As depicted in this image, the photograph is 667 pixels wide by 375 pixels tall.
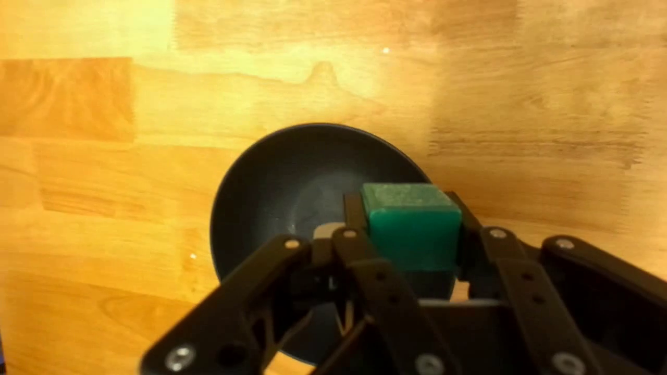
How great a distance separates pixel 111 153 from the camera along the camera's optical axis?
1.198ft

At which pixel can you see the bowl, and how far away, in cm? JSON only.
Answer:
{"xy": [276, 176], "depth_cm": 28.1}

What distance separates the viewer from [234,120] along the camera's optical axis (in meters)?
0.323

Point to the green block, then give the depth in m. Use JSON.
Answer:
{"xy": [414, 239], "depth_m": 0.141}

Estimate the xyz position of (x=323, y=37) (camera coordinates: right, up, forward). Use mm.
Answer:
(-9, 115, 291)

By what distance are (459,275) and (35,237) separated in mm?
458

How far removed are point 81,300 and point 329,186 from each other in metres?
0.314

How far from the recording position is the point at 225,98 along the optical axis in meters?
0.322

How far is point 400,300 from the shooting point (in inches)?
3.46

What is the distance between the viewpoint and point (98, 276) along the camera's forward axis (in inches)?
15.68

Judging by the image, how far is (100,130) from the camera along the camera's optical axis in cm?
36.4

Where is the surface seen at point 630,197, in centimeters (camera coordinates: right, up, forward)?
(19.6, -0.6, 25.4)

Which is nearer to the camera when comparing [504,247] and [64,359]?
[504,247]

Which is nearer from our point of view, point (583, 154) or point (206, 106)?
point (583, 154)

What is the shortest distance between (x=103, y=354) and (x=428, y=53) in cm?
44.6

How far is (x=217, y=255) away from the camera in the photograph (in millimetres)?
277

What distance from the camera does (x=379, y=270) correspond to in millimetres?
99

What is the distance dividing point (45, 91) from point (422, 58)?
1.189 ft

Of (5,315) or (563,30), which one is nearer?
(563,30)
